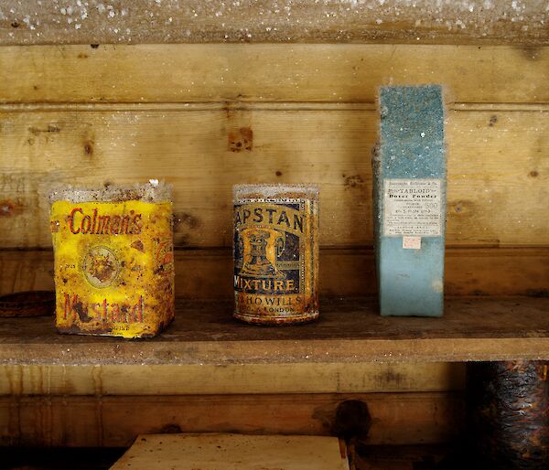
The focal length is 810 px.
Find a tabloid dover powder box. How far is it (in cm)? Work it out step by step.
Pixel: (411, 200)
Opposite edges: (409, 314), (411, 87)
Span in pixels = √((411 − 409)² + (314 − 87)²) = 227 px
Real span ≈ 18.2 cm
Depth = focal length × real span ÷ span in pixels = 810 × 18.2 ÷ 227 = 64.9 cm
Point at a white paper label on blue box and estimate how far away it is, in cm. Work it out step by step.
Pixel: (413, 208)
Opposite edges: (383, 191), (441, 223)
Span in pixels = √((441 − 383)² + (223 − 191)²) = 66 px
Real span ≈ 5.3 cm
Depth = focal length × real span ÷ span in pixels = 810 × 5.3 ÷ 66 = 65.0 cm
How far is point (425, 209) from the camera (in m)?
0.65
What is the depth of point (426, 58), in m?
0.76
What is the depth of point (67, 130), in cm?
75.5
